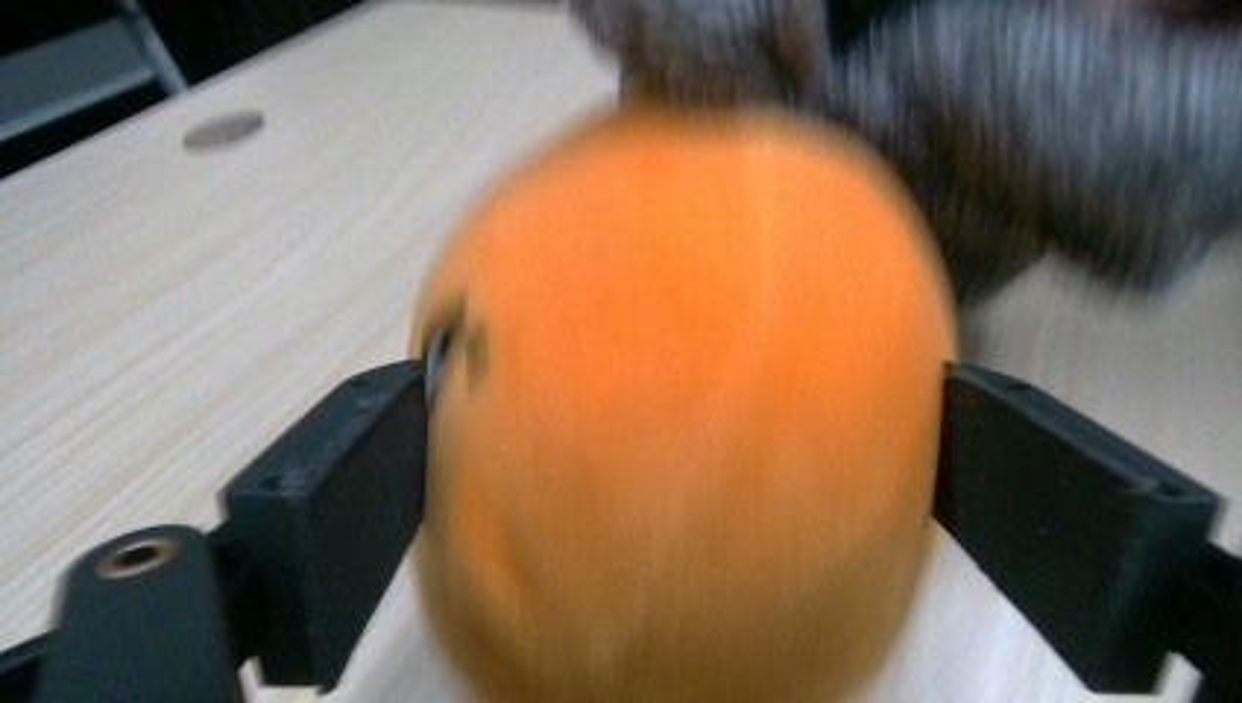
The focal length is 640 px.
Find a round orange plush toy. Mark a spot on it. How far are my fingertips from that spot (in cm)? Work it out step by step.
Where the fingertips would meet: at (675, 394), depth ~ 11.4 cm
Round orange plush toy: at (683, 341), depth ~ 9.7 cm
Forward = object depth - fingertip depth = 9.7 - 11.4 = -1.7 cm
Right of the fingertips ~ 0.0 cm
Down from the fingertips ~ -0.9 cm
Total distance = sqrt(forward**2 + right**2 + down**2) = sqrt((-1.7)**2 + 0.0**2 + (-0.9)**2) = 1.9 cm
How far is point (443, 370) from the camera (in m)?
0.092
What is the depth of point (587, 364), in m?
0.089
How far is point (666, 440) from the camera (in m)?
0.092
